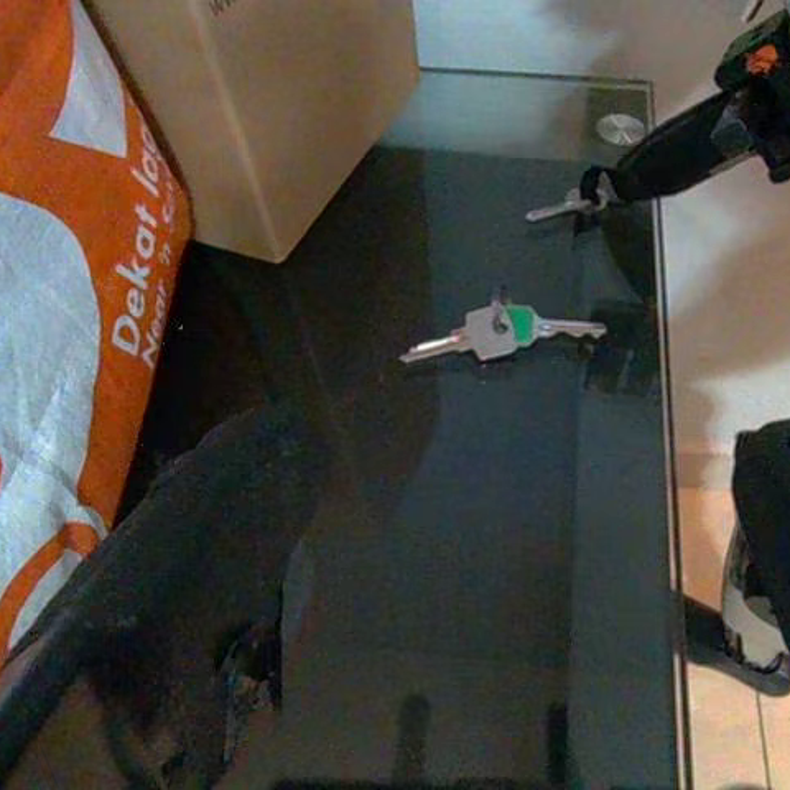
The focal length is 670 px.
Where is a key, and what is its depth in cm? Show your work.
Position in the image: (486, 333)
Endpoints: (400, 359), (512, 326)
Size in the image = √((512 - 400)² + (359 - 326)²) = 117 px
Real size ≈ 5.4 cm
Distance = focal length · real size / size in the image = 670 · 5.4 / 117 = 30.9 cm
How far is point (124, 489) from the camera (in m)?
0.278
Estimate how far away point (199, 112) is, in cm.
27.3
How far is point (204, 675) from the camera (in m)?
0.068
